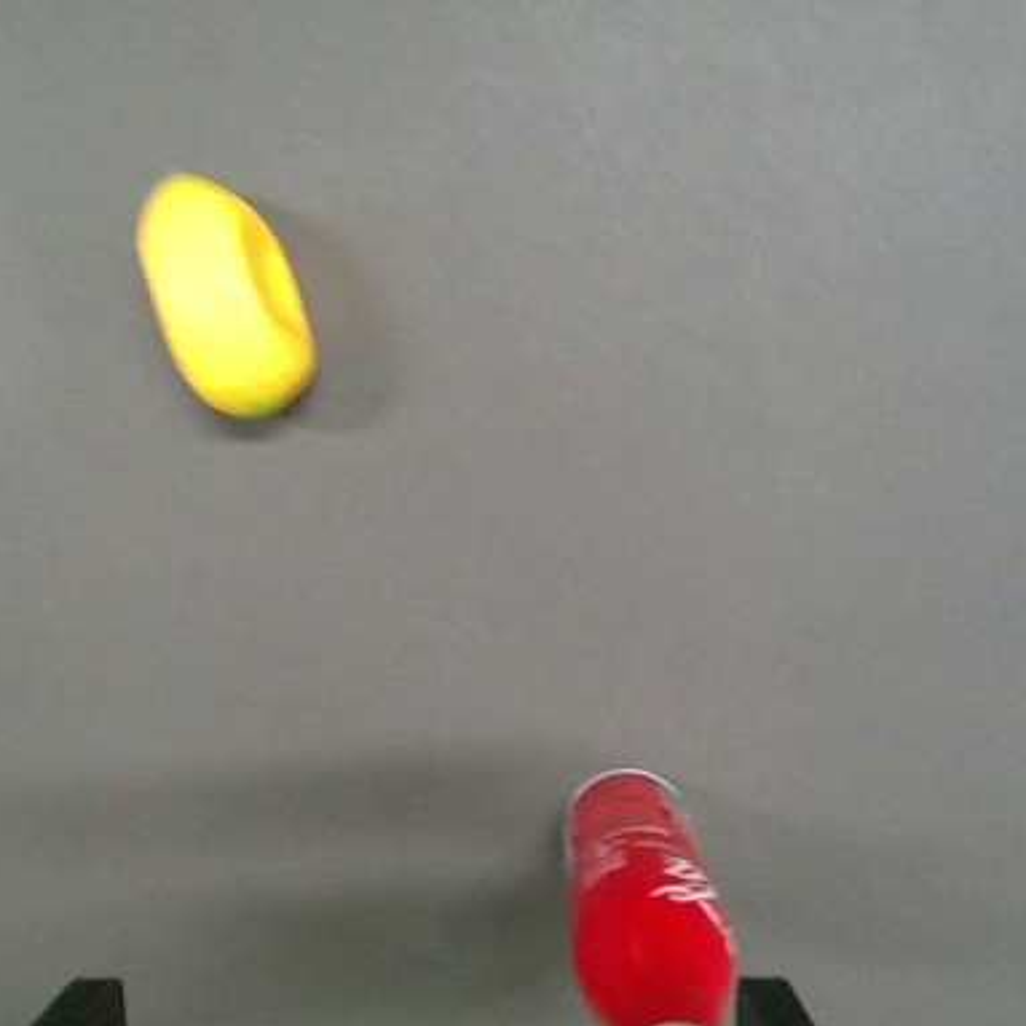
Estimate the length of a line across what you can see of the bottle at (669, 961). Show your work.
True size ≈ 4.7 cm
Endpoints: (579, 990), (733, 942)
Apparent size = √((733 − 579)² + (990 − 942)²) = 161 px
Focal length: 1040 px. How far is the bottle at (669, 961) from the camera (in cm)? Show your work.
Distance = focal length × true size / apparent size = 1040 × 4.7 / 161 = 30.4 cm
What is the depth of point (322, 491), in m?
0.40
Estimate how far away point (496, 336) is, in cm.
39.0
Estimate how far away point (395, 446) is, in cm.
39.9
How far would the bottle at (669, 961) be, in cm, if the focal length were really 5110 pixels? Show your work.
Distance = focal length × true size / apparent size = 5110 × 4.7 / 161 = 149.2 cm
